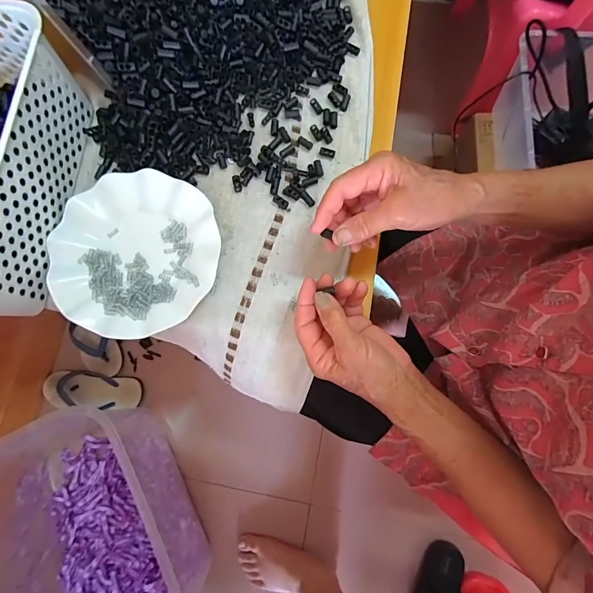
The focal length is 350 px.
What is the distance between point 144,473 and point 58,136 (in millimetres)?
704

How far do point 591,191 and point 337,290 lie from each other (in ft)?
0.82

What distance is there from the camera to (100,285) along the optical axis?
0.38m

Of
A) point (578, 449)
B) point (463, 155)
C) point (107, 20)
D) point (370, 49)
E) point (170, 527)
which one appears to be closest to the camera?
point (578, 449)

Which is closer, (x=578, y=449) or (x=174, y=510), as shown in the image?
(x=578, y=449)

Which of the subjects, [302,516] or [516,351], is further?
[302,516]

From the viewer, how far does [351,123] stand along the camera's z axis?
41.8 cm

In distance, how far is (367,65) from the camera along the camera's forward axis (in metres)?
0.43

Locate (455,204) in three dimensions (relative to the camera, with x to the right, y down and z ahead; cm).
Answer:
(13.5, -7.9, 29.9)

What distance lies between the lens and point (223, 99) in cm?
41.7

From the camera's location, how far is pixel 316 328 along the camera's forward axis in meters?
0.34

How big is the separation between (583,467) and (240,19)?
1.766 ft

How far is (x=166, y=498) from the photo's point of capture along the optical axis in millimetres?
765

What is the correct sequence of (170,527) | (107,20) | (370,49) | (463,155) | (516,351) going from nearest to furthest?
1. (516,351)
2. (107,20)
3. (370,49)
4. (170,527)
5. (463,155)

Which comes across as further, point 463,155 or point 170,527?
point 463,155

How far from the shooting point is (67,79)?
1.239 feet

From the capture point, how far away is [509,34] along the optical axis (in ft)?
2.35

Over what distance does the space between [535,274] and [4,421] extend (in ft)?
3.22

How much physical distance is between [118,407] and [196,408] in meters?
0.18

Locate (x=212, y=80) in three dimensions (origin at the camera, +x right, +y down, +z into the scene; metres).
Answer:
(-0.101, -0.257, 0.418)

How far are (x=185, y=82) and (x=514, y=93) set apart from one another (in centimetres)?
59.0

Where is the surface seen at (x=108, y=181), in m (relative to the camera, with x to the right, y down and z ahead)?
(-0.212, -0.130, 0.396)

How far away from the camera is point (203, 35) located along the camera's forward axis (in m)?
0.41
